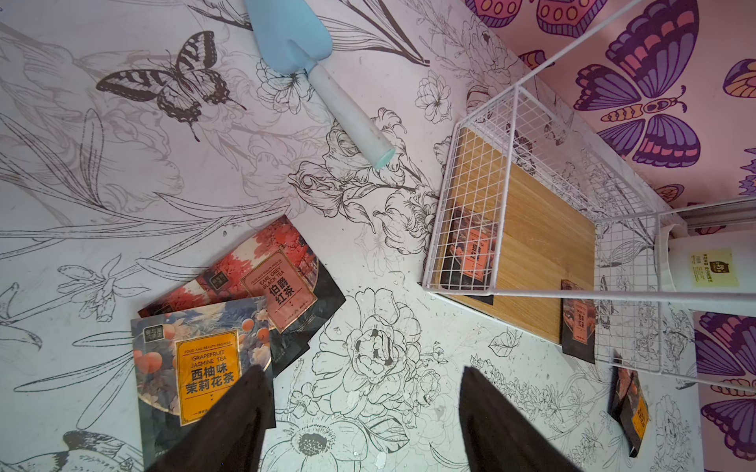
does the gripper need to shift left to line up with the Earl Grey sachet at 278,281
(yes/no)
yes

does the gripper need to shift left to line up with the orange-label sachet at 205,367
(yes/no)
yes

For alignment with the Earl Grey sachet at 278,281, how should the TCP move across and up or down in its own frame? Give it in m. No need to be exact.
left 0.07, down 0.04

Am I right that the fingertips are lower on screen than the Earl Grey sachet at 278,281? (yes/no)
yes

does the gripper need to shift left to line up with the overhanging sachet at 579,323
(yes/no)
no

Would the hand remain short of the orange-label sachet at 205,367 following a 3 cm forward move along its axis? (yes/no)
yes

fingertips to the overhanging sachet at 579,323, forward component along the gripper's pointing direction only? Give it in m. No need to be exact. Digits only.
0.20

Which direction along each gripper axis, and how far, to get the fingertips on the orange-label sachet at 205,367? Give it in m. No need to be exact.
left 0.11, down 0.07, forward 0.06

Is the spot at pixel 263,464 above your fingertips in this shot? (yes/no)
no

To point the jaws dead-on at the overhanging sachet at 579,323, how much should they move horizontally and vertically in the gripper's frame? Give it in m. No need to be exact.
right 0.29, down 0.18

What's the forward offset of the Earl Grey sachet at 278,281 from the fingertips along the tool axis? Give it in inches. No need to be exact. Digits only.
4

